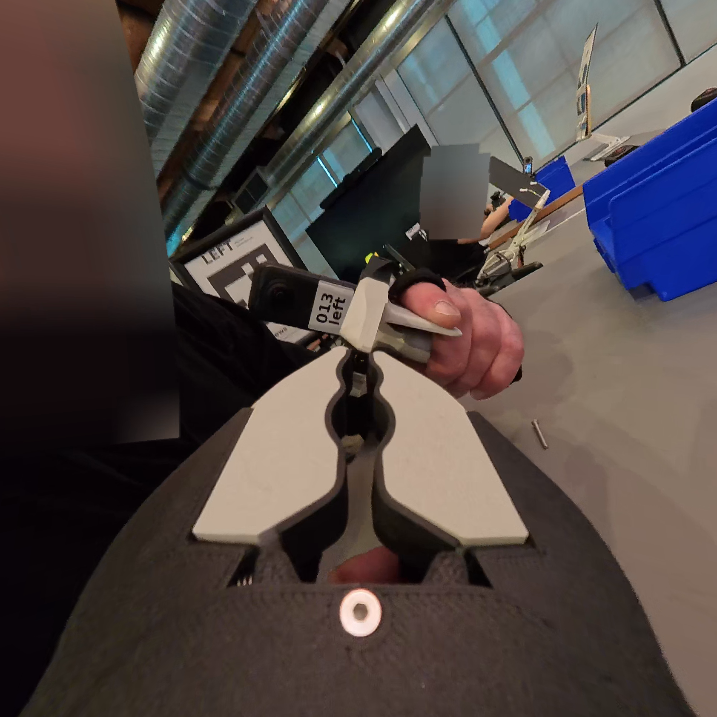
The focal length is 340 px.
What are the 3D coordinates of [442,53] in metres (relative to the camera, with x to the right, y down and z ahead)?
(0.993, -3.578, 4.184)

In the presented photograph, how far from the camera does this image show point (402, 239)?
3.911 meters

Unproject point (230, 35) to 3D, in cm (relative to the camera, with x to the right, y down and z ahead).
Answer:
(-89.6, -225.7, 251.0)

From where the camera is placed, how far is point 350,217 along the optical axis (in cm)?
404.5

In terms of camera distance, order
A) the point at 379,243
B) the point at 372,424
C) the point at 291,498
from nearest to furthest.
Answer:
1. the point at 291,498
2. the point at 372,424
3. the point at 379,243

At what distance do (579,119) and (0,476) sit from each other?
103.51 inches

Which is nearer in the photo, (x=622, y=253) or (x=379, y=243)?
(x=622, y=253)

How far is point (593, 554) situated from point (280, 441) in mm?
68

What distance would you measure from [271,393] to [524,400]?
0.261 metres

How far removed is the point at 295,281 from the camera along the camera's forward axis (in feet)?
0.870

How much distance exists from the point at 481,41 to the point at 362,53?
4.542 ft

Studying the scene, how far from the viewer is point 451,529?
0.064 meters

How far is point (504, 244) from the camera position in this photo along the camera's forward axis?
1.685 m

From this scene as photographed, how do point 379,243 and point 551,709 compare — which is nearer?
point 551,709

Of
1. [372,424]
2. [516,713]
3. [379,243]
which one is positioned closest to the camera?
[516,713]

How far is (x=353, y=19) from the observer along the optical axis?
3895 mm

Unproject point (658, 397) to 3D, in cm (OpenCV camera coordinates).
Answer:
(18.6, 2.4, 21.0)

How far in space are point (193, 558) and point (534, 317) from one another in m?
0.470

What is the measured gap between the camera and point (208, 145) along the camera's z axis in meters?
3.442

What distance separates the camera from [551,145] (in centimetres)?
417.9

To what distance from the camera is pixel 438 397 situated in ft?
0.329

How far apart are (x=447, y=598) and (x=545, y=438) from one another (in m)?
0.225
